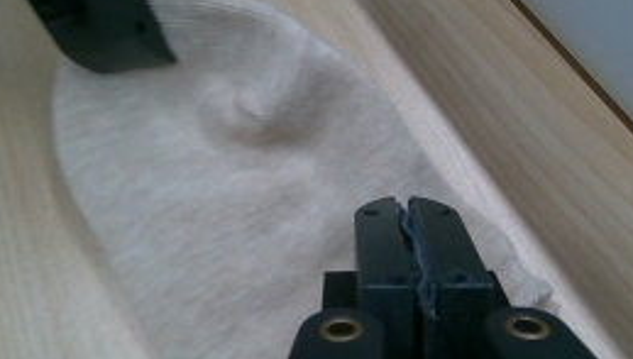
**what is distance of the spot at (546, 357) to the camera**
around 5.7 cm

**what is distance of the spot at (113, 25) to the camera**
around 11.6 cm

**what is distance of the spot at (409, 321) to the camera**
around 7.0 cm

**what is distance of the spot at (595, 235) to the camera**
around 13.4 cm

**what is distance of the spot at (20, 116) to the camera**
around 16.8 cm

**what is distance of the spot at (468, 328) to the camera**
around 6.7 cm

